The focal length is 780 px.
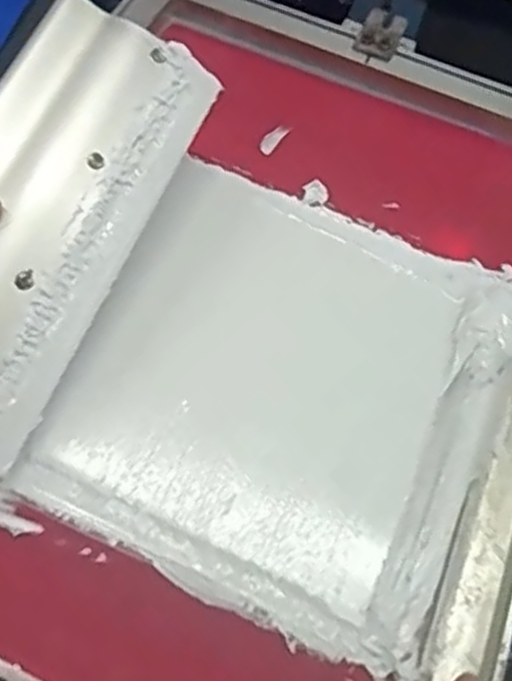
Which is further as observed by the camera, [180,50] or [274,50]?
[274,50]

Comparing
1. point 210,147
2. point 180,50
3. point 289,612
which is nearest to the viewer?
point 289,612

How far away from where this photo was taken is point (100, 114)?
55.2 cm

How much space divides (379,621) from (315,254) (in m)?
0.28

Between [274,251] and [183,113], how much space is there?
13.2 cm

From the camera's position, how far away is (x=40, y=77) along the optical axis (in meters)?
0.54

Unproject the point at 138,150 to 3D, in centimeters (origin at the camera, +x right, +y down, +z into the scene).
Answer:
(-8.7, -14.0, 56.3)

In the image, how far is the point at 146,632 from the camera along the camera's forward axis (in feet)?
1.64

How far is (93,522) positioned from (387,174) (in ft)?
1.27

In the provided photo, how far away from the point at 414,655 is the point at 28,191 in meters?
0.39

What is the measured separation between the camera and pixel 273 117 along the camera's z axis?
708 mm

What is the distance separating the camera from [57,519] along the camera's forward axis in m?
0.52

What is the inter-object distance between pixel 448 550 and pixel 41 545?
26.5cm

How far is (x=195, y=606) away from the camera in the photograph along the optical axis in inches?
19.96

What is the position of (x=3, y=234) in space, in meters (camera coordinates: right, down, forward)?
(-0.170, -0.072, 0.519)

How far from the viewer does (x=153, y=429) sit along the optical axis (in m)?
0.55

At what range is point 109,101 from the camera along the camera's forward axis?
556 mm

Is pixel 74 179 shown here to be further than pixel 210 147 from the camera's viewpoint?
No

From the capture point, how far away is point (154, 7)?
2.408ft

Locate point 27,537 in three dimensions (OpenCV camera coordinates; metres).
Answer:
(-0.147, 0.124, 0.512)

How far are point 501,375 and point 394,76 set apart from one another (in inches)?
12.11

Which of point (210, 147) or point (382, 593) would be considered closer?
point (382, 593)

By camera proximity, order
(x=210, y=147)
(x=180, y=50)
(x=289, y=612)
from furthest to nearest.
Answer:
(x=210, y=147)
(x=180, y=50)
(x=289, y=612)
